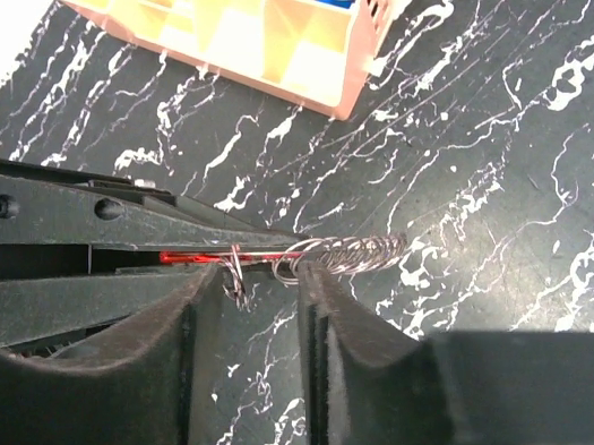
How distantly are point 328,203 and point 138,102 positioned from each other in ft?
0.857

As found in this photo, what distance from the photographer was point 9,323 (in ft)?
0.465

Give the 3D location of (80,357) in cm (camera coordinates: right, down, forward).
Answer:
(-3.4, 2.1, 6.8)

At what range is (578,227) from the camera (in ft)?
1.181

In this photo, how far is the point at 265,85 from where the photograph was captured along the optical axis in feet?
1.397

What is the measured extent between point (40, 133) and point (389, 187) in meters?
0.448

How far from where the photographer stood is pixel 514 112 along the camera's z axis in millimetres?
384

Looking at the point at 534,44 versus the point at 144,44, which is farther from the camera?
the point at 144,44

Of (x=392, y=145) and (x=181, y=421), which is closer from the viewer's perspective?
(x=181, y=421)

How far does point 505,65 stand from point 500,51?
13mm

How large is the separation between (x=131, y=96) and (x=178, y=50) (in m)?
0.102

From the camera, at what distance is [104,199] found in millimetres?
162

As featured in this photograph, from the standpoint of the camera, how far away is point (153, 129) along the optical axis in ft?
1.642

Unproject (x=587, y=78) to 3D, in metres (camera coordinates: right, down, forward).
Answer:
(0.239, -0.118, 0.369)

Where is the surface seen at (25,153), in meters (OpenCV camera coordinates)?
(-0.352, -0.090, 0.561)

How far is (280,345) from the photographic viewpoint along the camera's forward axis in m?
0.427

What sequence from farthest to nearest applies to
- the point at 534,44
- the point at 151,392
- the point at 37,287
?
1. the point at 534,44
2. the point at 37,287
3. the point at 151,392

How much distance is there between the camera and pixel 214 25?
0.448 m

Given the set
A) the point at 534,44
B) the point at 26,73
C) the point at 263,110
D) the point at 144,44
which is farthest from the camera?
the point at 26,73

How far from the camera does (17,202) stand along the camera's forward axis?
143mm

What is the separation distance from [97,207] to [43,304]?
1.50 inches

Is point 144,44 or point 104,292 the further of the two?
point 144,44

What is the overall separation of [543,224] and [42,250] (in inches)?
14.21
